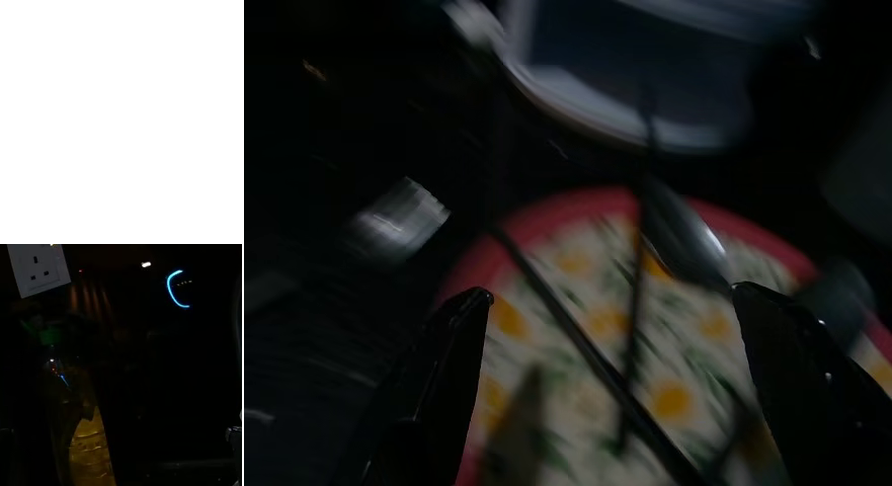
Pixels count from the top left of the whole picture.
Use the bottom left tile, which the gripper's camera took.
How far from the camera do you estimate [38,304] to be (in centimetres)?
49.4

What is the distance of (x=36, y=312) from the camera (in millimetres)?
496

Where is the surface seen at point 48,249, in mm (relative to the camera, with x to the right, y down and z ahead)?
(-97, -154, 474)

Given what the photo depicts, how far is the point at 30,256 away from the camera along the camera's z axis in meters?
0.483

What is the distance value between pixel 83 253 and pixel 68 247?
2.4cm

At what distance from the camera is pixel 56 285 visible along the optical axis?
0.481 meters

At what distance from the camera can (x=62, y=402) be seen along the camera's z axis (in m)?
0.430

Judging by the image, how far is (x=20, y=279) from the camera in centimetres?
49.3

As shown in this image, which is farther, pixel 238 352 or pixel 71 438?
pixel 71 438

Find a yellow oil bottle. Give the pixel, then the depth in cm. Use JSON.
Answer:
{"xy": [89, 463], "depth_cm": 44.0}

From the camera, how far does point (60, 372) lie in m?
0.423

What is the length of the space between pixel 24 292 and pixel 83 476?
0.264m

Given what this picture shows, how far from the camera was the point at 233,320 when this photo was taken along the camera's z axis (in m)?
0.363

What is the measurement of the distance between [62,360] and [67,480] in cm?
16.3

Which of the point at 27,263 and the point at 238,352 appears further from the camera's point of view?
the point at 27,263

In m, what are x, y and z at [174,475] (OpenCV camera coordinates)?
(0.072, 0.149, 0.480)

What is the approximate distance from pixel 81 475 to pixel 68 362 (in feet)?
0.482

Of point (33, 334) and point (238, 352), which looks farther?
point (33, 334)
